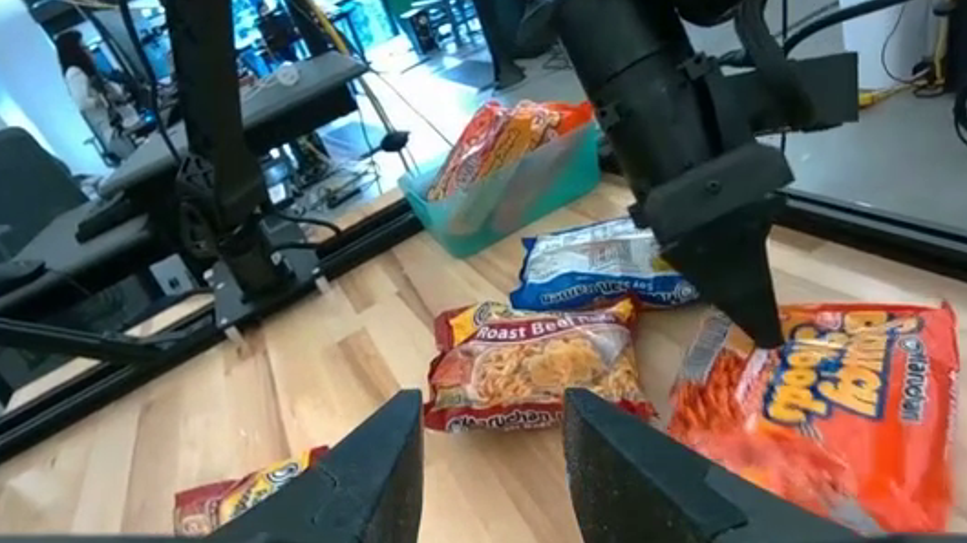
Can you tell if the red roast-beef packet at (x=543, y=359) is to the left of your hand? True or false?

false

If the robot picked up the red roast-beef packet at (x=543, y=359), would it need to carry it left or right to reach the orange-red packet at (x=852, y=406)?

right

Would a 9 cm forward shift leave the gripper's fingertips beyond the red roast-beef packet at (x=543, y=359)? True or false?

false

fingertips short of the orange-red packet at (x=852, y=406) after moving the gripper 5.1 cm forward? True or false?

true

